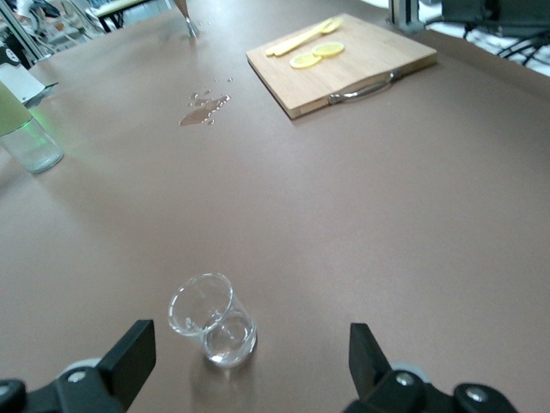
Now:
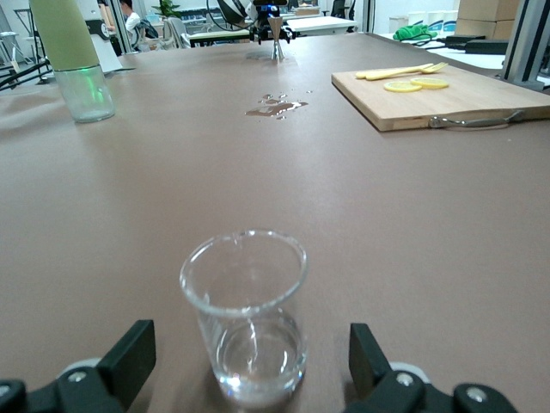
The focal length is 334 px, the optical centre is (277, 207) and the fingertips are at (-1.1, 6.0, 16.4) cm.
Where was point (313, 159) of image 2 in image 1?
[245, 165]
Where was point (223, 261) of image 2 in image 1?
[193, 296]
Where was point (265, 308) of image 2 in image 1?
[225, 313]
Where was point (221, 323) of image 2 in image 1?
[202, 333]
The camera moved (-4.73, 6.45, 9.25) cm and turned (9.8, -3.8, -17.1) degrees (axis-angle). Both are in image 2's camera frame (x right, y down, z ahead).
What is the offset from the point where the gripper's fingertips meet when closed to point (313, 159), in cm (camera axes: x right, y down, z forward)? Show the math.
Match in image 1: (245, 165)
Lens distortion: small
Corrected for the turn = (245, 165) rotated by (-9.8, 3.8, 17.1) degrees = (272, 217)
Parallax in y = 217 - 159 = 58 px
Pixels from centre = 217 - 207 = 10 px
Depth = (focal length * move down - pixels from centre * move ahead) / parallax = (334 * 6.45 - 10 * 9.25) / 58 = (2154.3 - 92.5) / 58 = 2061.8 / 58 = 35.5 cm
Right of the camera = (x - centre x) * depth / focal length = (313 - 277) * 35.5 / 334 = 3.8 cm
Down from the camera = (y - centre y) * depth / focal length = (159 - 207) * 35.5 / 334 = -5.1 cm
From the fingertips = (right, down, depth) - fingertips = (3.8, -5.1, 35.5) - (-1.1, 6.0, 16.4) = (4.9, -11.1, 19.1) cm
If I closed now, would that point be between the fingertips? no
